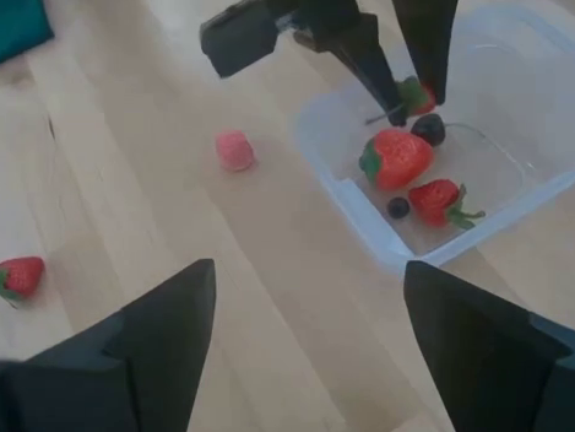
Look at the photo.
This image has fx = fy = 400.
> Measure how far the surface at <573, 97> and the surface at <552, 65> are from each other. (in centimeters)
2.4 cm.
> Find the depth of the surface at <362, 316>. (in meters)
0.279 m.
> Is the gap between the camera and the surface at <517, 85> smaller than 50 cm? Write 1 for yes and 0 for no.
1
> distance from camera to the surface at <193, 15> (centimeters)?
42.0 cm.
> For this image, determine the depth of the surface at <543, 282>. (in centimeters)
27.0 cm.
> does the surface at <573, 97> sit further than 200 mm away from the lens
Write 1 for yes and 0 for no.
1
